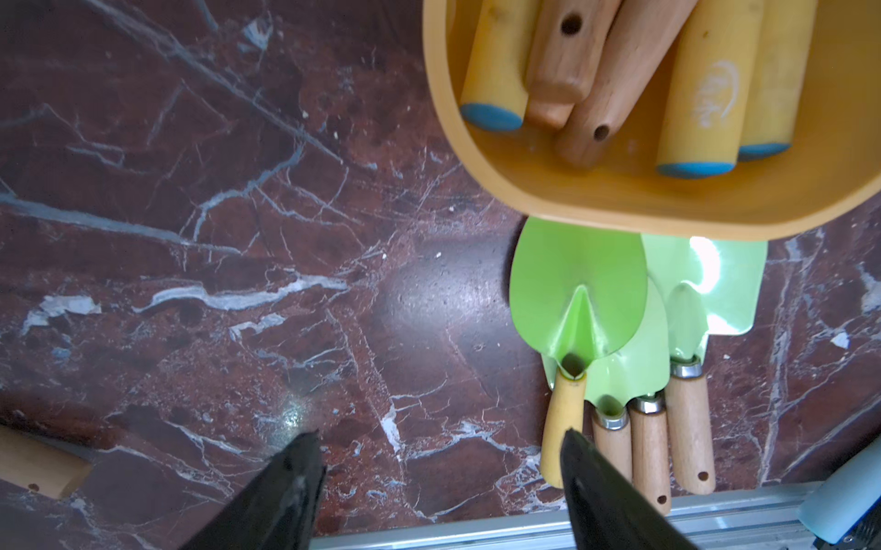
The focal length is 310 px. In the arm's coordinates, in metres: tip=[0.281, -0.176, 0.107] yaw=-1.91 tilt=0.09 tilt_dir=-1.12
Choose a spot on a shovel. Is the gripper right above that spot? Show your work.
Shovel: pixel (579, 276)
Going straight down, the gripper lands at: (428, 294)
Gap right in the picture ≈ 0.080 m
Gap up in the picture ≈ 0.018 m
Picture right, in the arm's axes = (cos(yaw), sin(yaw)) = (cos(-1.91), sin(-1.91)) = (-0.333, -0.943)
Picture up, in the arm's axes = (-sin(yaw), cos(yaw)) = (0.943, -0.333)
Move = gap right × picture right + gap up × picture up = 0.080 × (-0.333, -0.943) + 0.018 × (0.943, -0.333) = (-0.010, -0.081) m
New position = tip + move = (0.281, -0.176) + (-0.010, -0.081) = (0.271, -0.257) m
Length of the move = √((-0.010)² + (-0.081)²) = 0.082 m
Lined up (within 0.02 m)? 0.082 ≥ 0.02, so no
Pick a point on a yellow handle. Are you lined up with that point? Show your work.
Yellow handle: pixel (567, 398)
Going straight down, the gripper lands at: (428, 294)
Gap right in the picture ≈ 0.082 m
Gap up in the picture ≈ -0.055 m
Picture right, in the arm's axes = (cos(yaw), sin(yaw)) = (cos(-1.91), sin(-1.91)) = (-0.333, -0.943)
Picture up, in the arm's axes = (-sin(yaw), cos(yaw)) = (0.943, -0.333)
Move = gap right × picture right + gap up × picture up = 0.082 × (-0.333, -0.943) + (-0.055) × (0.943, -0.333) = (-0.079, -0.059) m
New position = tip + move = (0.281, -0.176) + (-0.079, -0.059) = (0.202, -0.235) m
Length of the move = √((-0.079)² + (-0.059)²) = 0.099 m
Lined up (within 0.02 m)? 0.099 ≥ 0.02, so no
